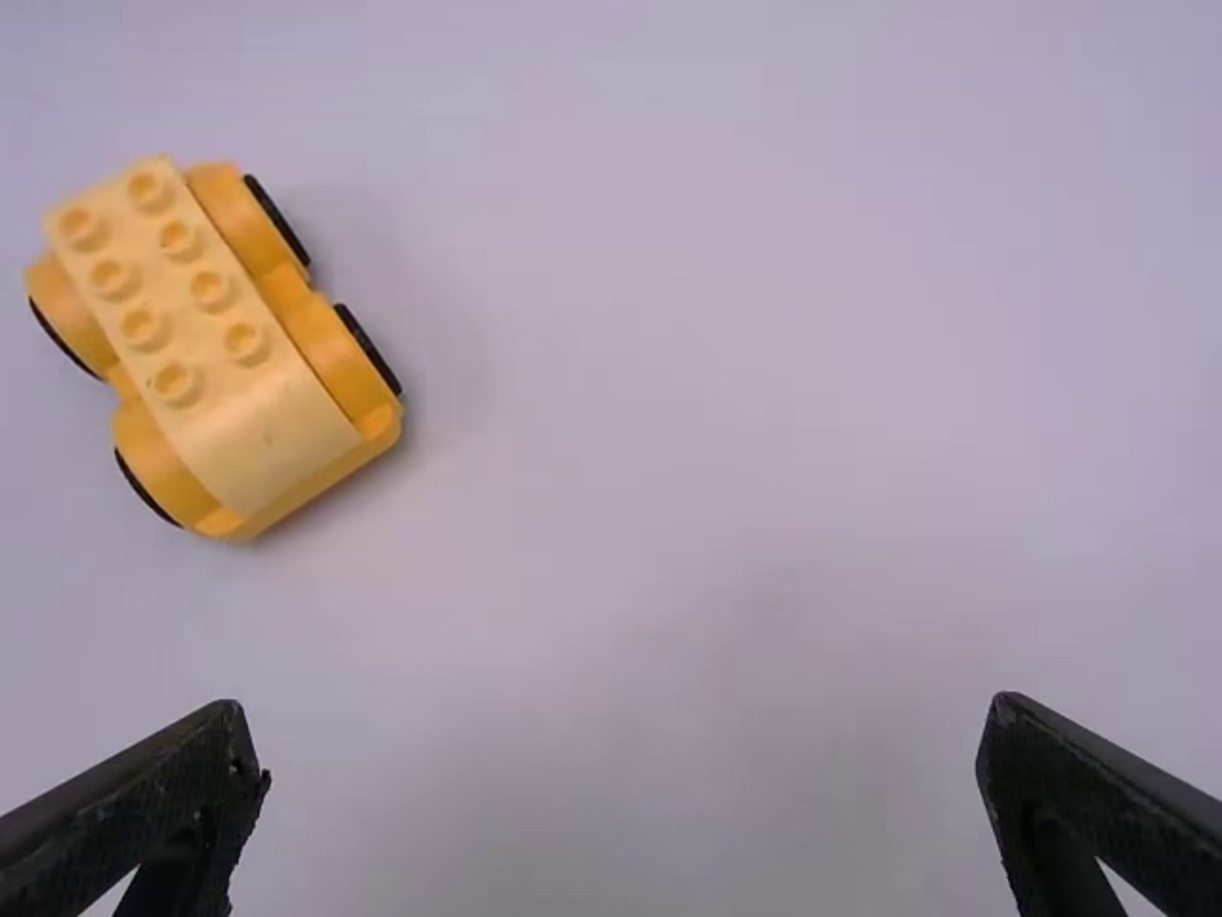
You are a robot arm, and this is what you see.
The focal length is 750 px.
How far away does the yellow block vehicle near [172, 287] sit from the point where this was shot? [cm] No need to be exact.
Close to 16 cm.

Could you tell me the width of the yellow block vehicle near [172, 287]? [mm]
That'd be about 52 mm.

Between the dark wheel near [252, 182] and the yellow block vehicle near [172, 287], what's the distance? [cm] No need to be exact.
I get 4 cm.

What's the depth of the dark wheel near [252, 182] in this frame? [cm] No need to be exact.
18 cm or so.

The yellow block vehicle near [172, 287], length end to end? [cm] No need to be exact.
Roughly 9 cm at its longest.

